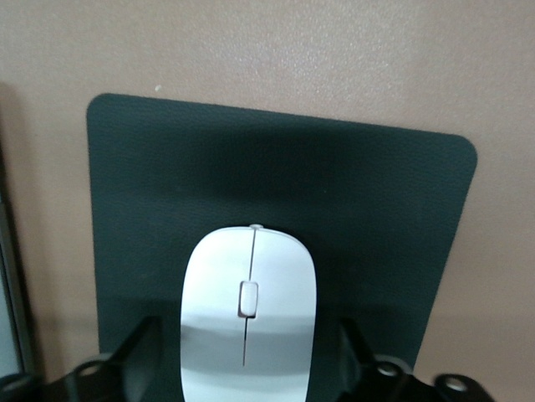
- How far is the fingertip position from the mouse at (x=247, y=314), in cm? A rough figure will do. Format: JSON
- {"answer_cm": 2}
